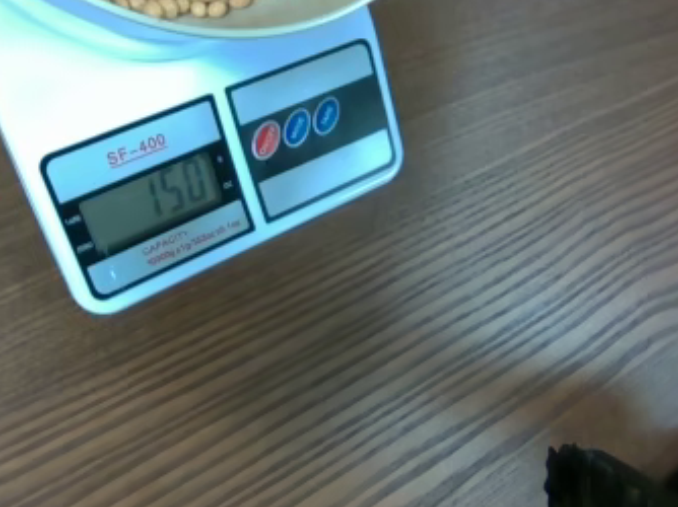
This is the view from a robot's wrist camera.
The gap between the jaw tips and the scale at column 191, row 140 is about 166mm.
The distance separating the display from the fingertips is 157mm.
